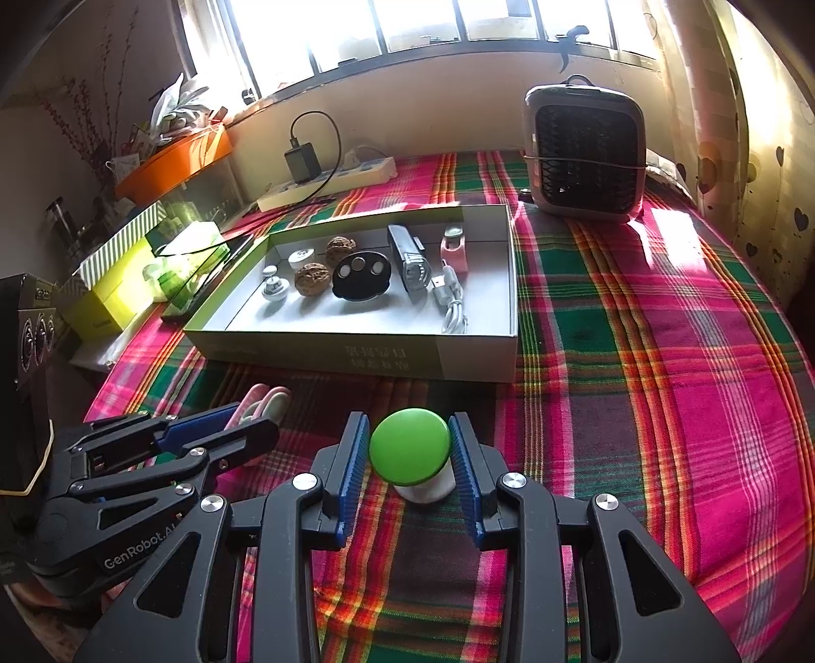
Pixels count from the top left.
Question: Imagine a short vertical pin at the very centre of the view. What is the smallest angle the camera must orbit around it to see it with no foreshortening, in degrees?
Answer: 44

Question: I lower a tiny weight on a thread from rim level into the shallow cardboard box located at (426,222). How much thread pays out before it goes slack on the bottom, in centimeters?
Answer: 4

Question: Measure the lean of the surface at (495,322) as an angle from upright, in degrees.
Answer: 89

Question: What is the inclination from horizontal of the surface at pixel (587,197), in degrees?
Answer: 89

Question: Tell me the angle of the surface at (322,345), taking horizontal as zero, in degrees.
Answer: 88

